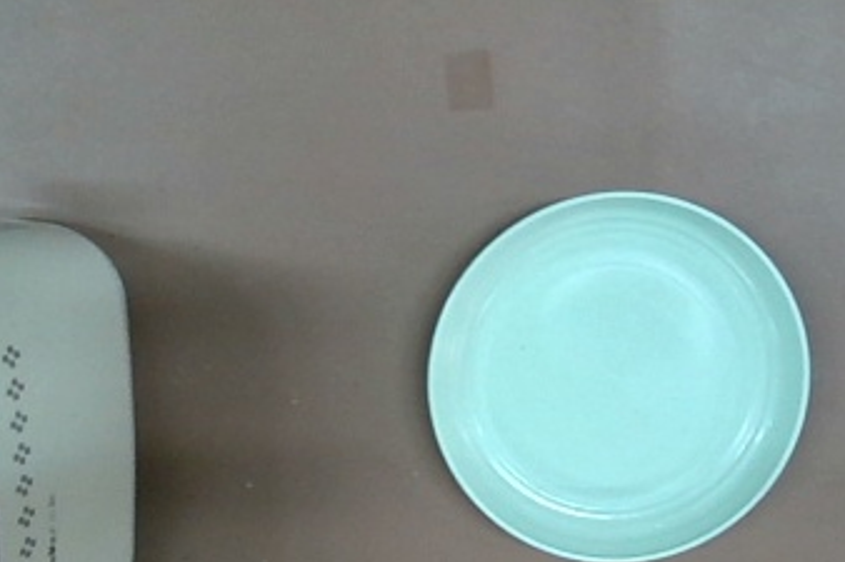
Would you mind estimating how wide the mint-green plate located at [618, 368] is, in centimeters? Maybe 20.0 centimeters.
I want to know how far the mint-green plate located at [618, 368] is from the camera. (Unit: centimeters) Roughly 52.0 centimeters.
